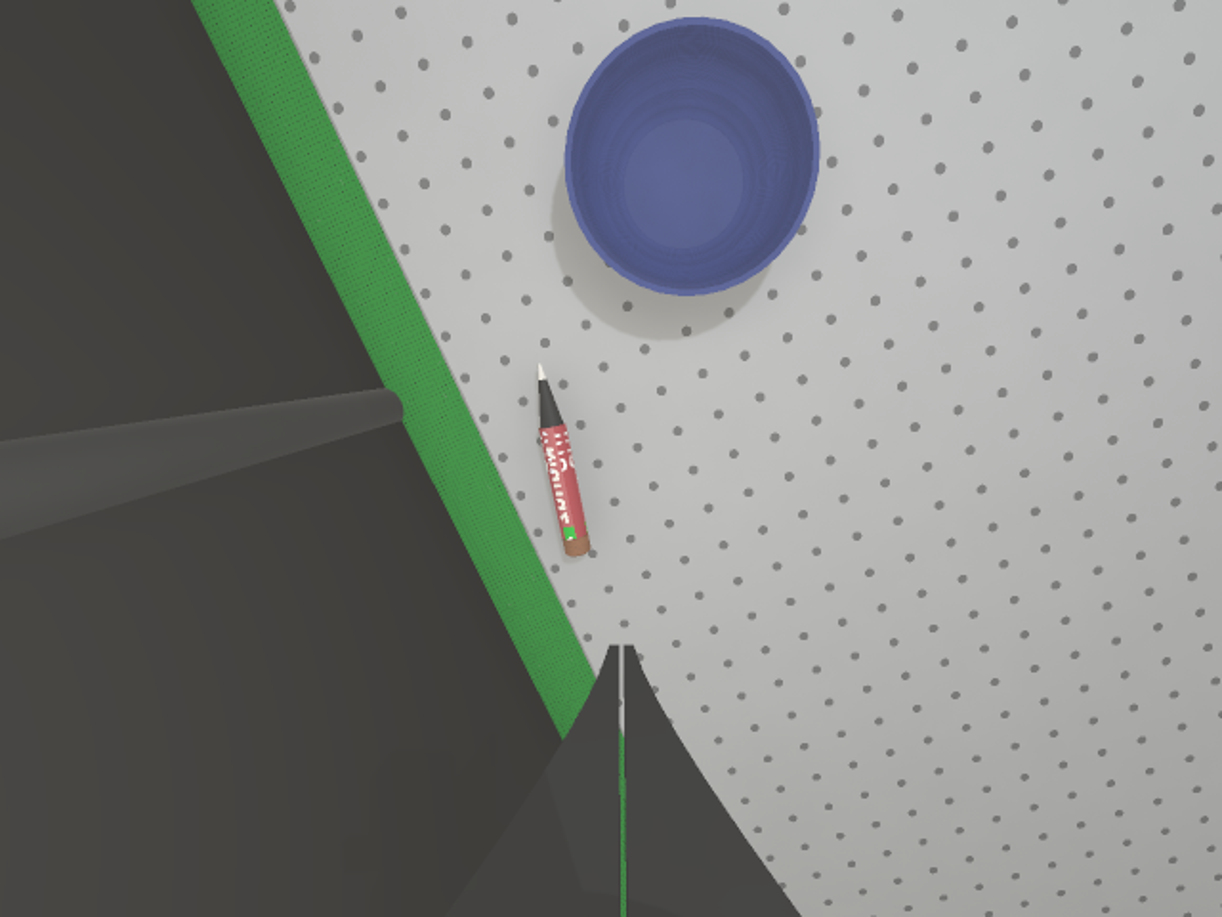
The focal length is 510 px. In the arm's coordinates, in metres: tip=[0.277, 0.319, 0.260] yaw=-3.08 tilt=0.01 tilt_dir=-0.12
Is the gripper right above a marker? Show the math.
Marker: pixel (562, 472)
Where the gripper would land: (622, 500)
Offset right in the picture ≈ -0.033 m
Offset up in the picture ≈ 0.020 m
Picture right, in the arm's axes = (cos(yaw), sin(yaw)) = (cos(-3.08), sin(-3.08)) = (-0.998, -0.062)
Picture up, in the arm's axes = (-sin(yaw), cos(yaw)) = (0.062, -0.998)
Move = offset right × picture right + offset up × picture up = -0.033 × (-0.998, -0.062) + 0.020 × (0.062, -0.998) = (0.034, -0.018) m
Goal = tip + move = (0.277, 0.319) + (0.034, -0.018) = (0.311, 0.301) m
Distance to move = √(0.034² + (-0.018)²) = 0.038 m
Lined up (within 0.02 m)? 0.038 ≥ 0.02, so no
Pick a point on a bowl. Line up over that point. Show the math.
Bowl: pixel (692, 155)
Where the gripper would land: (622, 500)
Offset right in the picture ≈ 0.037 m
Offset up in the picture ≈ 0.184 m
Picture right, in the arm's axes = (cos(yaw), sin(yaw)) = (cos(-3.08), sin(-3.08)) = (-0.998, -0.062)
Picture up, in the arm's axes = (-sin(yaw), cos(yaw)) = (0.062, -0.998)
Move = offset right × picture right + offset up × picture up = 0.037 × (-0.998, -0.062) + 0.184 × (0.062, -0.998) = (-0.026, -0.186) m
Goal = tip + move = (0.277, 0.319) + (-0.026, -0.186) = (0.251, 0.133) m
Distance to move = √((-0.026)² + (-0.186)²) = 0.188 m
Lined up already (within 0.02 m)? 0.188 ≥ 0.02, so no
